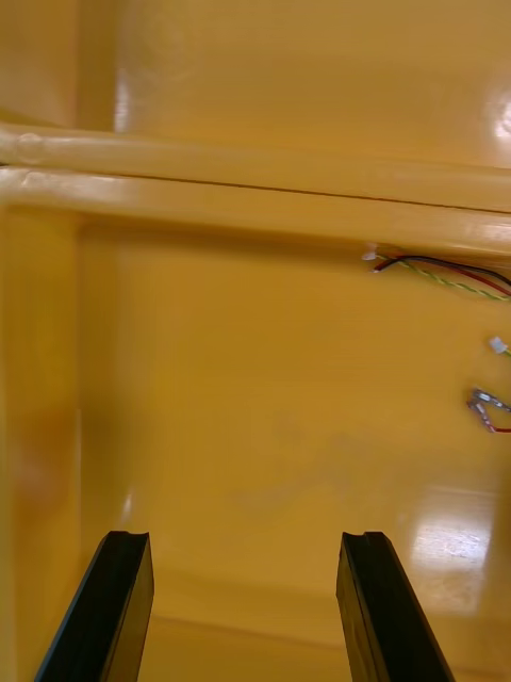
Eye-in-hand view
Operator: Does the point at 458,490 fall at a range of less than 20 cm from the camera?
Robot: No
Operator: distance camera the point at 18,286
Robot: Approx. 19.0 cm
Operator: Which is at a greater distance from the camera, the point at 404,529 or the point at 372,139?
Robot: The point at 404,529
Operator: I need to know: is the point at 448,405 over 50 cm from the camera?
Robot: No
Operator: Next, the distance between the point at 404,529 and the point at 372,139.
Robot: Approx. 23.1 cm
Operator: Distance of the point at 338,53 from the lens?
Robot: Approx. 20.4 cm
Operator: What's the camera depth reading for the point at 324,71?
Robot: Approx. 20.7 cm
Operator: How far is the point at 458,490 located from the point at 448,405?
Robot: Approx. 5.7 cm
